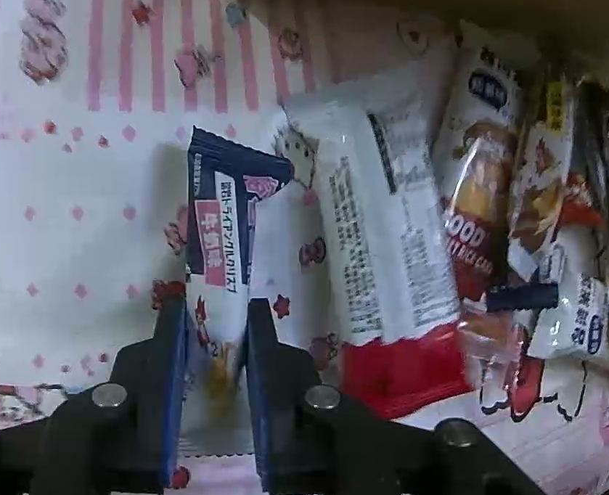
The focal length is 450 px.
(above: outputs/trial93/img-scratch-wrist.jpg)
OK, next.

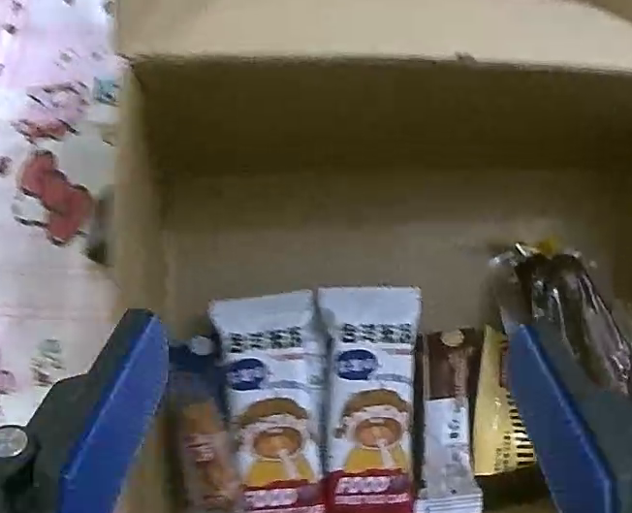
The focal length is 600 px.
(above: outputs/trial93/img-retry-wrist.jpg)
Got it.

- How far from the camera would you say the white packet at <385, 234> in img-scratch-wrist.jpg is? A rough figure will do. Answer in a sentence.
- The depth is 5 inches.
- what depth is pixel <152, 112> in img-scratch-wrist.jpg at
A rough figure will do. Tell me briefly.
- Somewhere near 5 inches.
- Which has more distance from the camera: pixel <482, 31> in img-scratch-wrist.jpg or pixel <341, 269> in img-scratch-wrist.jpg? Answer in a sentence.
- Pixel <482, 31> in img-scratch-wrist.jpg is the more distant one.
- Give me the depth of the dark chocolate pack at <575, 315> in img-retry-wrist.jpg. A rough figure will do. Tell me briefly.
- Roughly 10 inches from the viewpoint.
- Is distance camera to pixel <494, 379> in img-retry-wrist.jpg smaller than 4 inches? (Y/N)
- N
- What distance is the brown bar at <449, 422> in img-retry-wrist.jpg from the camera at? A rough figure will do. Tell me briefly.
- Approximately 10 inches.
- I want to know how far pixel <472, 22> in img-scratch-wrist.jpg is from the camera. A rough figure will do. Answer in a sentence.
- Pixel <472, 22> in img-scratch-wrist.jpg sits about 6 inches away.
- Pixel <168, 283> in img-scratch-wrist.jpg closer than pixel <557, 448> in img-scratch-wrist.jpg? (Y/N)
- Y
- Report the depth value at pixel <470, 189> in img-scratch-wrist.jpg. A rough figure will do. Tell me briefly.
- Estimated at 6 inches.
